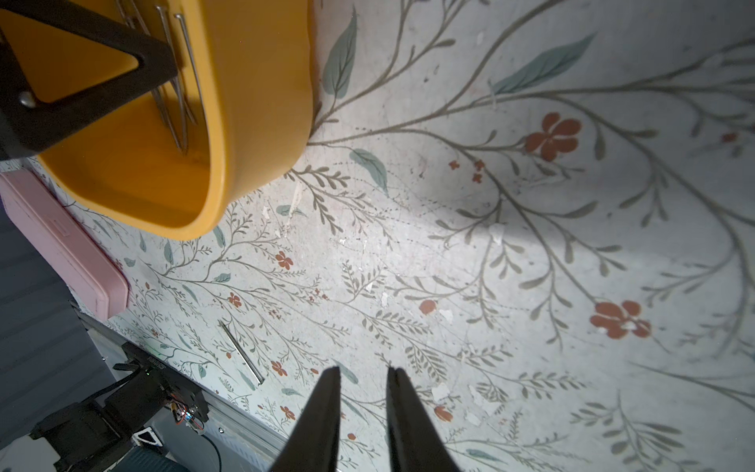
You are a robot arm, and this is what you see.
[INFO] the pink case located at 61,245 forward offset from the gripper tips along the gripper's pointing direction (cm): 20.9
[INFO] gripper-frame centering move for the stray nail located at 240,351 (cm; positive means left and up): (+13.0, -13.4)
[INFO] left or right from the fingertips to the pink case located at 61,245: left
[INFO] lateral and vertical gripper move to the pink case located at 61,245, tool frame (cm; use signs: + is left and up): (+36.8, -6.7)
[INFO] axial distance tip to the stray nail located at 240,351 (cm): 12.6
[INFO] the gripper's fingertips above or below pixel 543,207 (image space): below
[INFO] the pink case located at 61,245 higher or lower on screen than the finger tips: higher
